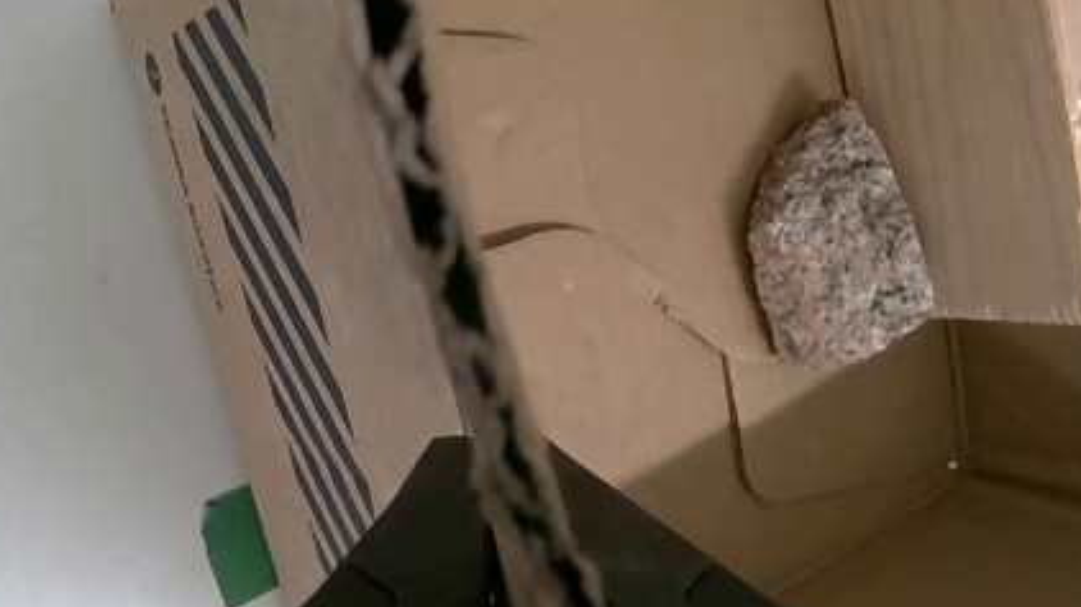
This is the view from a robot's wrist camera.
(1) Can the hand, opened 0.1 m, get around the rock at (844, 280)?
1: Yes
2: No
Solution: 1
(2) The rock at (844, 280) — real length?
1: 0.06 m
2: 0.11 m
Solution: 1
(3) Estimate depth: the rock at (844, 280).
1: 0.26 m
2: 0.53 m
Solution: 1
